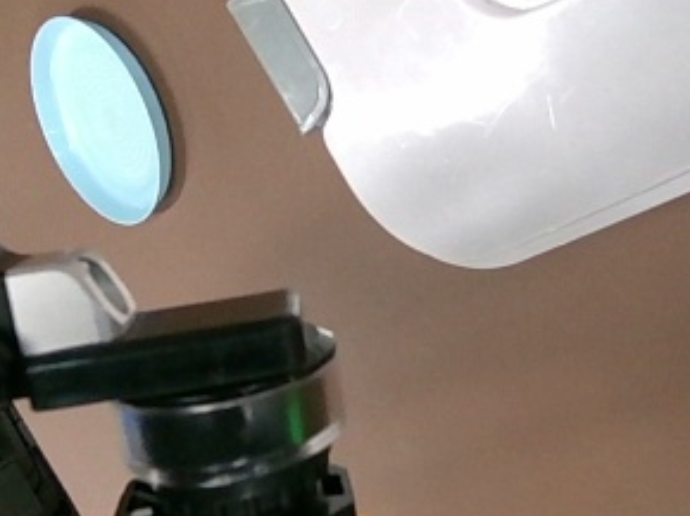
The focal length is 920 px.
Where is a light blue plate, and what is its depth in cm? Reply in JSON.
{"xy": [105, 127], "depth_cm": 79.6}
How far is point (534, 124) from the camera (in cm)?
31.5
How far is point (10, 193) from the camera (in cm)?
100.4
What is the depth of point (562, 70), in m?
0.299
